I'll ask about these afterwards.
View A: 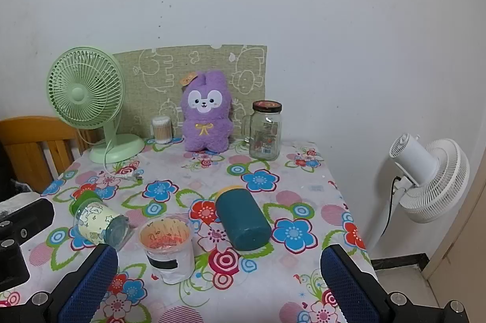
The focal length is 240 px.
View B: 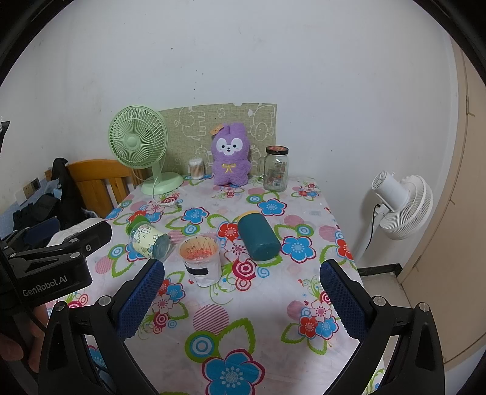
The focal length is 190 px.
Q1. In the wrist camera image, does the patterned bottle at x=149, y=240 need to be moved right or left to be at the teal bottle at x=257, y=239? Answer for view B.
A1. right

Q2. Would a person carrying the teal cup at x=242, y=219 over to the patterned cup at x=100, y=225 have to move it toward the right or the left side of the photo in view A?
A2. left

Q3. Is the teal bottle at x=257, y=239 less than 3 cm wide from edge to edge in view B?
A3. No

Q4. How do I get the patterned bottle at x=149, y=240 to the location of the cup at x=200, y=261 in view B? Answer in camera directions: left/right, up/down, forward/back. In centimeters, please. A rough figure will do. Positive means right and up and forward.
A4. [+12, -2, -6]

